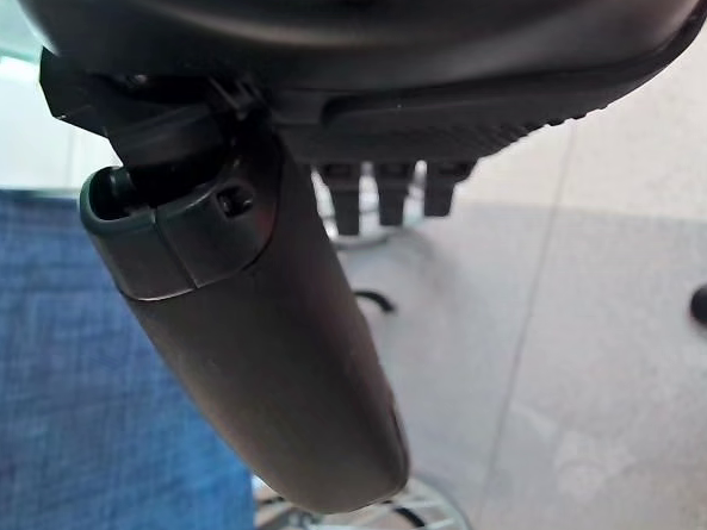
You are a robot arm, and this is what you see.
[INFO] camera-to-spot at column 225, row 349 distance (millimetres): 74
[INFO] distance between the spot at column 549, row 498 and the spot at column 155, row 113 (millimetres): 812
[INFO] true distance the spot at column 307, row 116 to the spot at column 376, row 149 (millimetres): 19
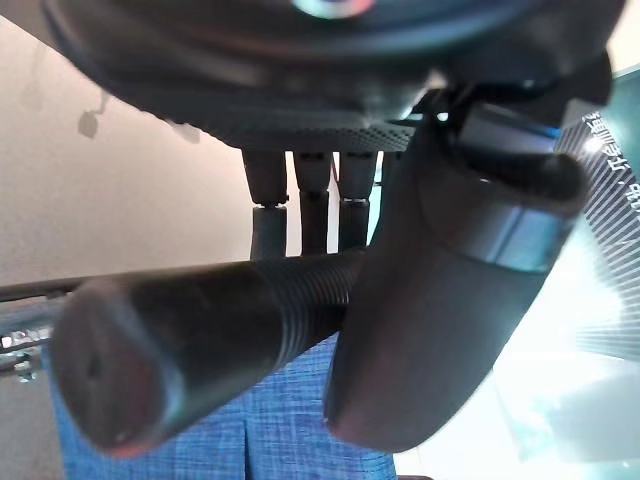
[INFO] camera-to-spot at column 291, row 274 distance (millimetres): 96
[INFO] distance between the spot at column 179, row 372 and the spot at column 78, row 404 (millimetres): 24
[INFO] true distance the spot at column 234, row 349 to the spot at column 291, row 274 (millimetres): 29
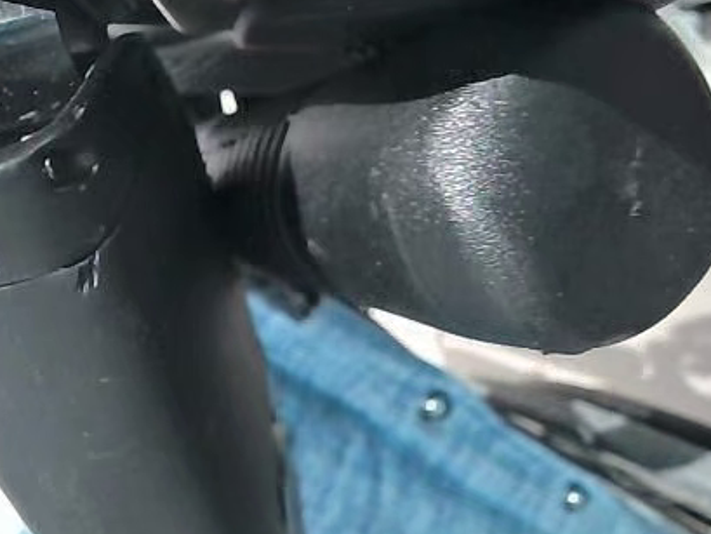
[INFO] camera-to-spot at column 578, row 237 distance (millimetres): 71
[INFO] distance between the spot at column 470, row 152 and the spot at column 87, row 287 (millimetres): 53
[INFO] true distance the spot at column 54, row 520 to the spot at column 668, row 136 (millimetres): 106
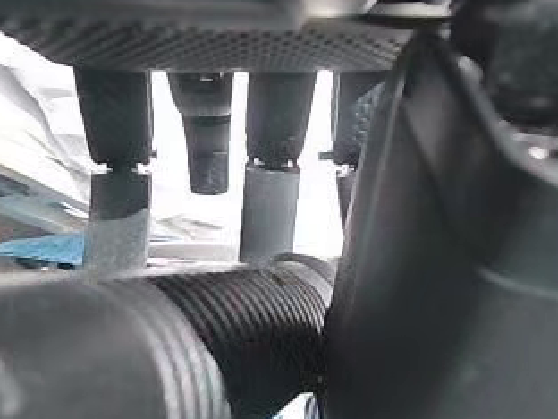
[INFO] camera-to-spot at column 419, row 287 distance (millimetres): 63
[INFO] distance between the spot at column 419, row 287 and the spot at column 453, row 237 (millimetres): 8
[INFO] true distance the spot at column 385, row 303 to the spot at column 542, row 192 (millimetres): 22
